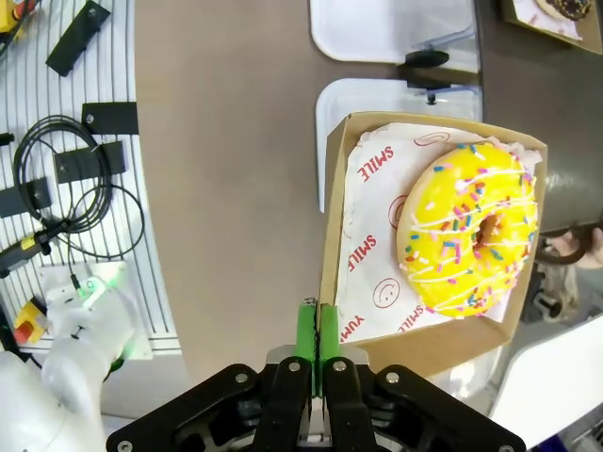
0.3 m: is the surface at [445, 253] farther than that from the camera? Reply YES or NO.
NO
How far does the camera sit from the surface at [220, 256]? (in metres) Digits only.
0.490
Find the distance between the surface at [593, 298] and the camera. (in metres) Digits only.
1.210
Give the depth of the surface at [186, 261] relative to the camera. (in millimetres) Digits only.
485
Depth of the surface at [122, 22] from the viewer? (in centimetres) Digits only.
47.6
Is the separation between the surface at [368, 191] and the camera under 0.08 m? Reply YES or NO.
NO
